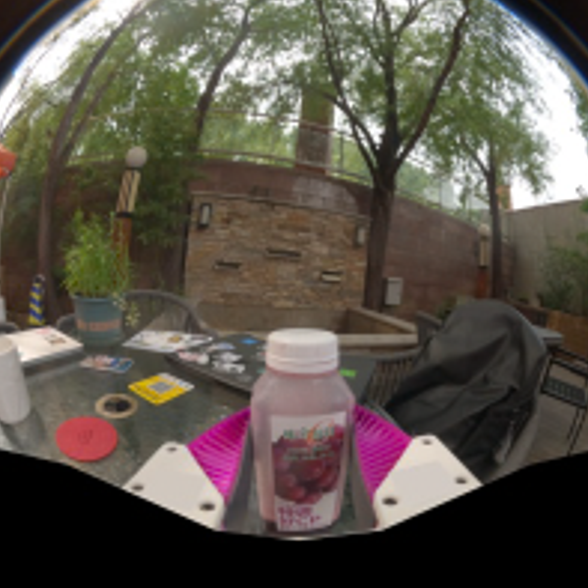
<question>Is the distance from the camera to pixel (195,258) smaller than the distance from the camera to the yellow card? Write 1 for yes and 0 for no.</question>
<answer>0</answer>
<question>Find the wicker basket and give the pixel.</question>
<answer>not in this picture</answer>
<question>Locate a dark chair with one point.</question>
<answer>(479,374)</answer>
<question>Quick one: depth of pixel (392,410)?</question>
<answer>0.50 meters</answer>
